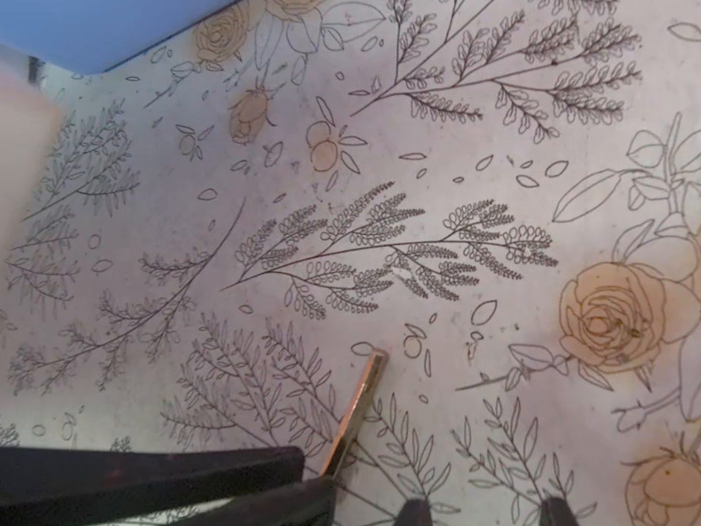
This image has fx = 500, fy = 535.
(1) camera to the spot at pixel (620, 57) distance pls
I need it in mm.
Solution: About 121 mm
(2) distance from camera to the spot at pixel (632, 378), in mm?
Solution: About 110 mm
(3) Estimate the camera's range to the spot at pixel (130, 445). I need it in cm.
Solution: About 20.6 cm
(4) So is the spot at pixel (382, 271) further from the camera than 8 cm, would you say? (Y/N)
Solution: Y
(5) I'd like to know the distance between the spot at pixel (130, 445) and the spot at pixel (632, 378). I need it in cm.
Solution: About 17.3 cm
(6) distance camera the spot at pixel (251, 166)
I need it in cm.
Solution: About 19.2 cm
